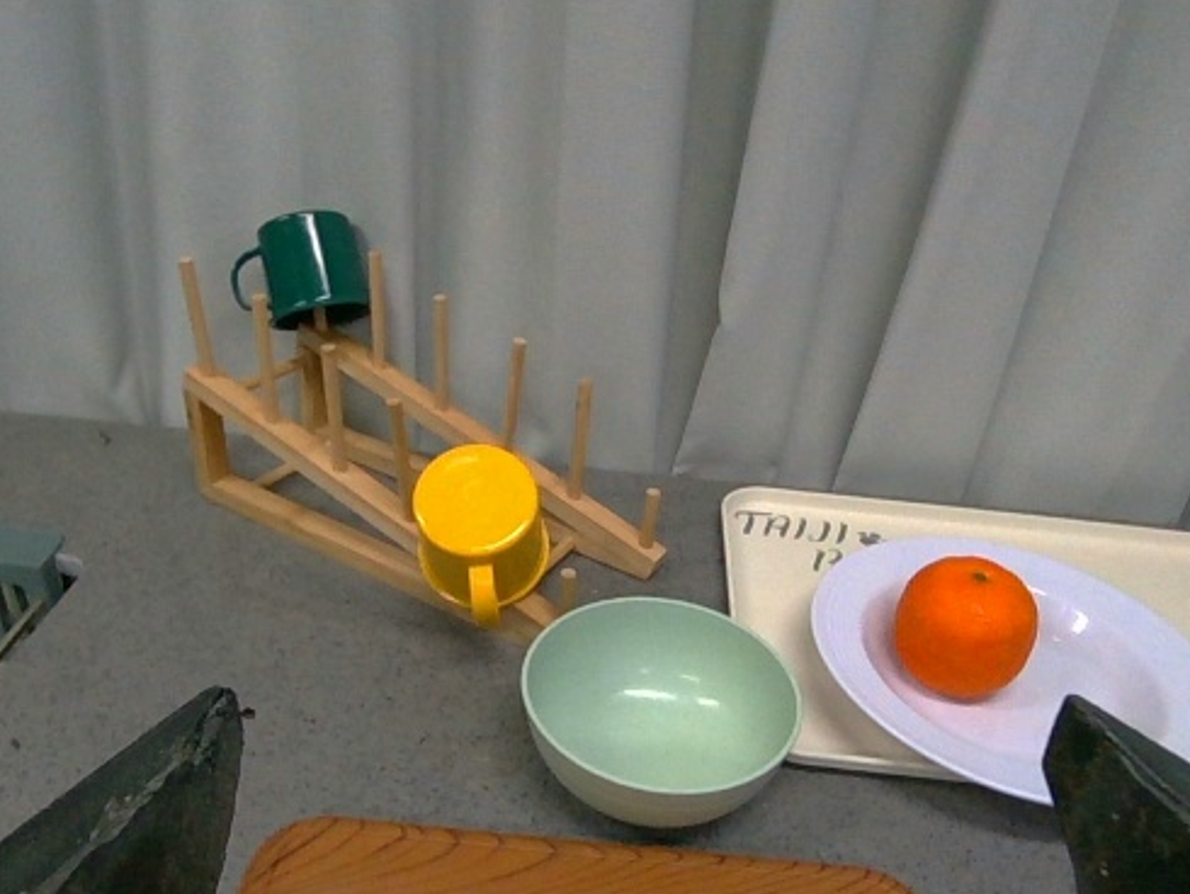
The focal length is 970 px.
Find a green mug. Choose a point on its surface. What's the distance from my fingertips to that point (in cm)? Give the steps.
Where the fingertips would meet: at (643, 723), depth ≈ 10.2 cm
Green mug: at (312, 258), depth ≈ 67.3 cm
Forward = object depth − fingertip depth = 67.3 − 10.2 = 57.1 cm
Right of the fingertips ≈ -17.2 cm
Down from the fingertips ≈ -21.9 cm
Straight-line distance = √(forward² + right² + down²) = √(57.1² + (-17.2)² + (-21.9)²) = 63.5 cm
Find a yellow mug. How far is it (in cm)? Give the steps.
Pixel: (484, 545)
Edge pixels: (472, 446), (491, 625)
Size in pixels = √((491 − 472)² + (625 − 446)²) = 180 px
Physical size ≈ 9.7 cm
Depth = focal length × physical size ÷ size in pixels = 970 × 9.7 ÷ 180 = 52.3 cm
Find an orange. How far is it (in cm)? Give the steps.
Pixel: (965, 627)
Edge pixels: (932, 690), (995, 564)
Size in pixels = √((995 − 932)² + (690 − 564)²) = 141 px
Physical size ≈ 7.8 cm
Depth = focal length × physical size ÷ size in pixels = 970 × 7.8 ÷ 141 = 53.7 cm
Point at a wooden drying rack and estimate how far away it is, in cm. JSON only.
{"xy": [299, 448], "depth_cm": 61.1}
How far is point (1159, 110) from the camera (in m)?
0.592
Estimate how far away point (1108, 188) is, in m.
0.621
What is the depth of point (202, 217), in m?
0.697
